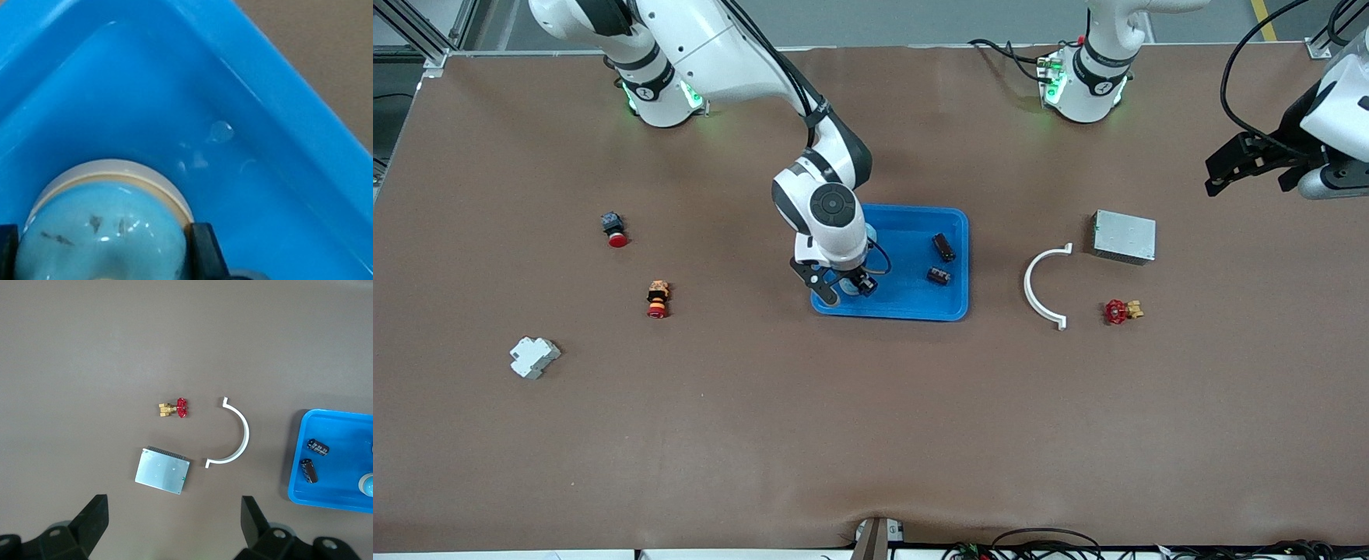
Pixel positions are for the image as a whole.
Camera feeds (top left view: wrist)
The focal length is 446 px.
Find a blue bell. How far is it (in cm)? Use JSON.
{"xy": [102, 258], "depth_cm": 12.7}
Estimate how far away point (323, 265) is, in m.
0.171
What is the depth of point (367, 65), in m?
0.163
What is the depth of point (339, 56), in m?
0.163
